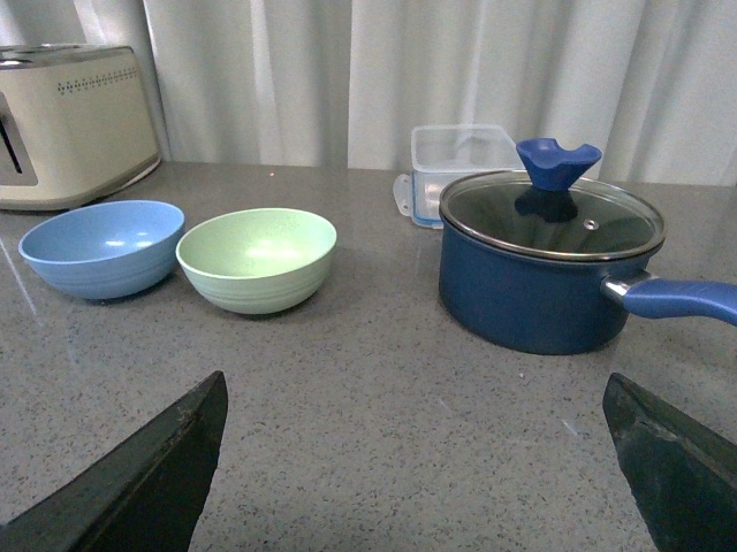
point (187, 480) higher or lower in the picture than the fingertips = lower
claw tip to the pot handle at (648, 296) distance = 24.1 cm
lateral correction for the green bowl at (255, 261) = left
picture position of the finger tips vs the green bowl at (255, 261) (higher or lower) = lower
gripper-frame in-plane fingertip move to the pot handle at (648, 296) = right by 16.2 cm, down by 7.7 cm
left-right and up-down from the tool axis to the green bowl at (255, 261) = left by 11.9 cm, down by 13.5 cm
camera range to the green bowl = 44.2 cm
